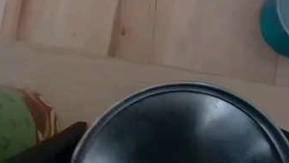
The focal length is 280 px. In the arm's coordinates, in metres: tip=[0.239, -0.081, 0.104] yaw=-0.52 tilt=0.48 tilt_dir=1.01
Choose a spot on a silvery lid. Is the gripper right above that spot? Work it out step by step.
Silvery lid: at (186, 160)
Going straight down, the gripper lands at: (178, 138)
Gap right in the image ≈ 0.000 m
Gap up in the image ≈ -0.006 m
Image right, in the arm's axes = (cos(yaw), sin(yaw)) = (cos(-0.52), sin(-0.52)) = (0.868, -0.497)
Image up, in the arm's axes = (-sin(yaw), cos(yaw)) = (0.497, 0.868)
Move = gap right · image right + gap up · image up = 0.000 · (0.868, -0.497) + (-0.006) · (0.497, 0.868) = (-0.003, -0.005) m
New position = tip + move = (0.239, -0.081) + (-0.003, -0.005) = (0.236, -0.086) m
Length of the move = √((-0.003)² + (-0.005)²) = 0.006 m
Lined up (within 0.02 m)? 0.006 < 0.02, so yes
